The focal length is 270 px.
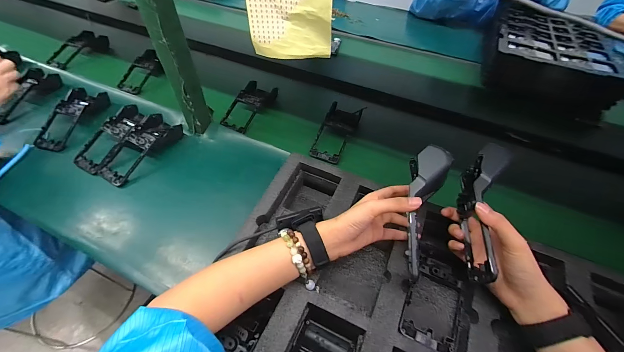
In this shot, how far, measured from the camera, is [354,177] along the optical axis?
1.570 ft

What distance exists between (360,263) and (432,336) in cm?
12.7

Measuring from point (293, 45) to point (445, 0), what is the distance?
38.01 inches

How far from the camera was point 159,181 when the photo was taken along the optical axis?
573mm

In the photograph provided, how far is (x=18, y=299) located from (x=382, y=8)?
5.327ft

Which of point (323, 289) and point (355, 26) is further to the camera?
point (355, 26)

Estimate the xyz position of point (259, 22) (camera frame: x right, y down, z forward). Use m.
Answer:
(-0.078, -0.228, 0.405)

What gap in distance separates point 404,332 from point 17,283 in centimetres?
94.2

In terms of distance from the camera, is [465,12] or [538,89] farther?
[465,12]

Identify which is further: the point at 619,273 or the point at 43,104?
the point at 43,104

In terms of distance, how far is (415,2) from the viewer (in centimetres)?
112.5

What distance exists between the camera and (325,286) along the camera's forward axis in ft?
1.31

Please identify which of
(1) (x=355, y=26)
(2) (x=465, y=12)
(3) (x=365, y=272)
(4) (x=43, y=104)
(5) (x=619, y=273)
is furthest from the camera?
(2) (x=465, y=12)

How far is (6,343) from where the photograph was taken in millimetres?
973

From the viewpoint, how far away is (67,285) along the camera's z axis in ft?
2.67

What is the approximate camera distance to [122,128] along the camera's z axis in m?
0.62

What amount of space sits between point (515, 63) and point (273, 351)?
0.92m

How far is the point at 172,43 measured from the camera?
484mm

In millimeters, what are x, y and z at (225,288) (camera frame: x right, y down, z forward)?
(-102, 133, 322)

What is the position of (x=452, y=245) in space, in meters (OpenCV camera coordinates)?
(0.201, 0.099, 0.389)

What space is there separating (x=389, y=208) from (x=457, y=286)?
0.552 ft

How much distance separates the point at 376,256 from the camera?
1.393 ft

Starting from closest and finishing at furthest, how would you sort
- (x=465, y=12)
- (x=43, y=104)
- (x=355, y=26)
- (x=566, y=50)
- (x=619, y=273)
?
(x=619, y=273) < (x=43, y=104) < (x=566, y=50) < (x=355, y=26) < (x=465, y=12)
